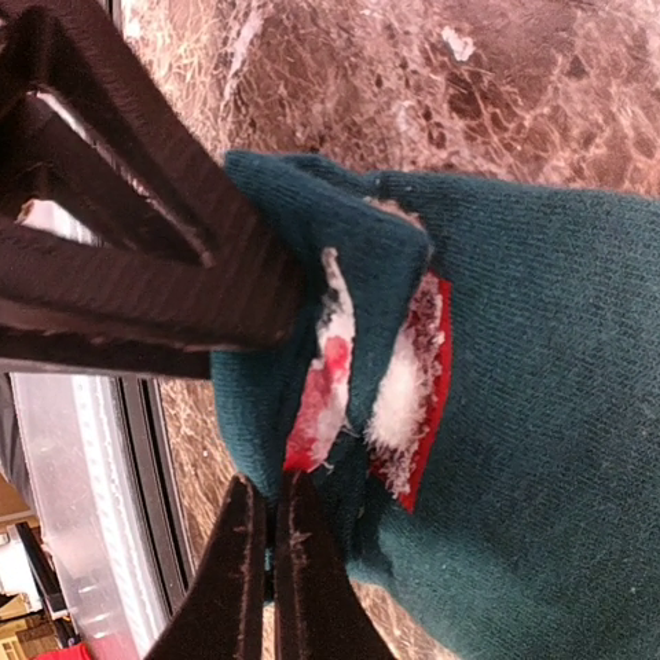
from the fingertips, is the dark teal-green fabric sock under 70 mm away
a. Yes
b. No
a
